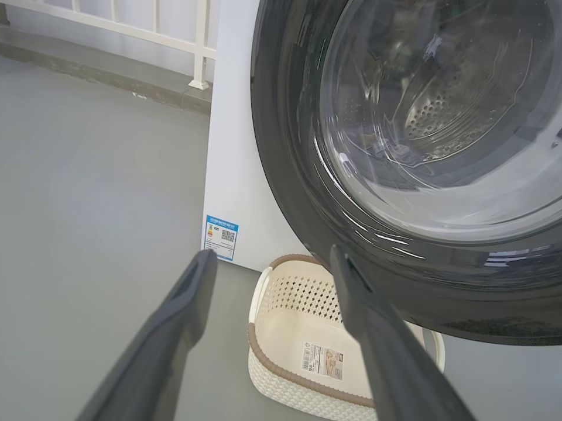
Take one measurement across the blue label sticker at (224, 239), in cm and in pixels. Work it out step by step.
True size ≈ 6.3 cm
Edge pixels: (205, 236), (235, 241)
Size in pixels = √((235 − 205)² + (241 − 236)²) = 30 px
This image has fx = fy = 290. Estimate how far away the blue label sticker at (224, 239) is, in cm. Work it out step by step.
Distance from the camera = focal length × true size ÷ size in pixels = 290 × 6.3 ÷ 30 = 60.9 cm
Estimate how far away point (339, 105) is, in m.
0.40
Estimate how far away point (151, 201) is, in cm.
72.4
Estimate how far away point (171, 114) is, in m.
1.10
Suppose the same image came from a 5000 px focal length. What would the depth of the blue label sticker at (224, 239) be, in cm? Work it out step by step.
Distance from the camera = focal length × true size ÷ size in pixels = 5000 × 6.3 ÷ 30 = 1050.0 cm
